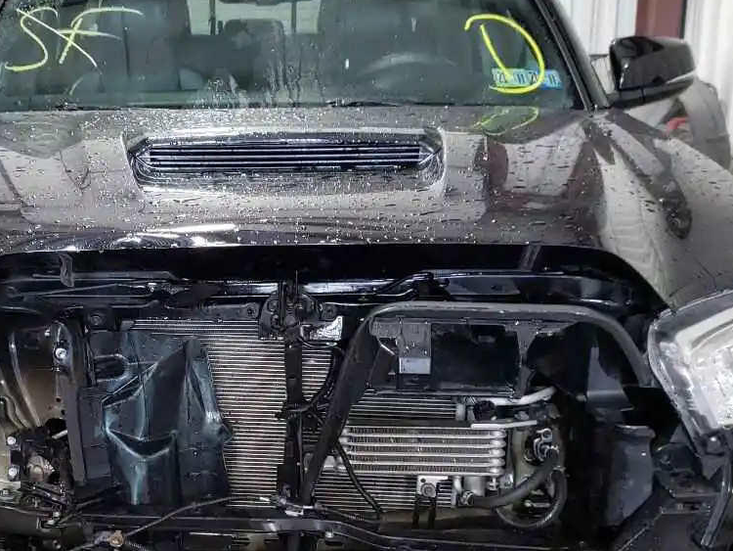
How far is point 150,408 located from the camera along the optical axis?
1.72 metres

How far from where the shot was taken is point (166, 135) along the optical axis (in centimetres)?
195

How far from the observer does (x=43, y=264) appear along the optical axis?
1.60m

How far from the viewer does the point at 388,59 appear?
2.61 meters

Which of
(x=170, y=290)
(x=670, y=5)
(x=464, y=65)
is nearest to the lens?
(x=170, y=290)

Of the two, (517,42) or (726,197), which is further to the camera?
(517,42)

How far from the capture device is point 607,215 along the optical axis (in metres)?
1.68

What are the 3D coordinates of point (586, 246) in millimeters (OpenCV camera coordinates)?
(302, -38, 1559)

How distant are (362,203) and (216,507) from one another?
0.53m

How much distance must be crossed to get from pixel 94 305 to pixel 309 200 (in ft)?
1.20

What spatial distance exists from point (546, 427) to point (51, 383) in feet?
2.65

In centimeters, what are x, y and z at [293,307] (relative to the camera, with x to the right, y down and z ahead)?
(-11, 5, 159)

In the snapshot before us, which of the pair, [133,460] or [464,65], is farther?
[464,65]

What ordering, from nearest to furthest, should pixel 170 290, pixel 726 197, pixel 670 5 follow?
pixel 170 290
pixel 726 197
pixel 670 5

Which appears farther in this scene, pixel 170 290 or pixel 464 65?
pixel 464 65

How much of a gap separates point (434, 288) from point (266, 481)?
1.39ft

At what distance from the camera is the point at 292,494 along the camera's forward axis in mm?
1686

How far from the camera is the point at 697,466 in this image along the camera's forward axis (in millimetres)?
1637

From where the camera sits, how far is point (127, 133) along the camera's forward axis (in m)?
2.04

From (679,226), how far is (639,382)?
26 centimetres

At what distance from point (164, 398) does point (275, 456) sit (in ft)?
0.68

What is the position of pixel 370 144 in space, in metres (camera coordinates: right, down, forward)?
(0.00, -0.23, 1.92)

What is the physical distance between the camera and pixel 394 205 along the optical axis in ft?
5.41
